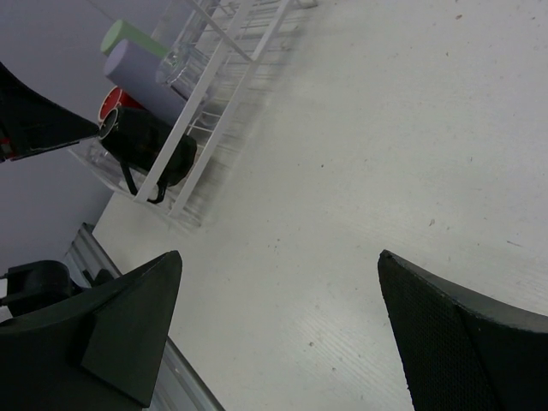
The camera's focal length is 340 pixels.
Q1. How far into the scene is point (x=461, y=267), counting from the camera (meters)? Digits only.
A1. 0.264

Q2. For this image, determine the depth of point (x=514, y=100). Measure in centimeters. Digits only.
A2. 28.4

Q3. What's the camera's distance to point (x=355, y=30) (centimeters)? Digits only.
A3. 43.5

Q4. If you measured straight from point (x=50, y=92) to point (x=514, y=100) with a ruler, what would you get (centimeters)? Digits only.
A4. 73.3

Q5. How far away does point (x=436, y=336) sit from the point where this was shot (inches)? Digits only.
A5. 3.7

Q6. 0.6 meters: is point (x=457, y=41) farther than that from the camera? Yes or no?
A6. no

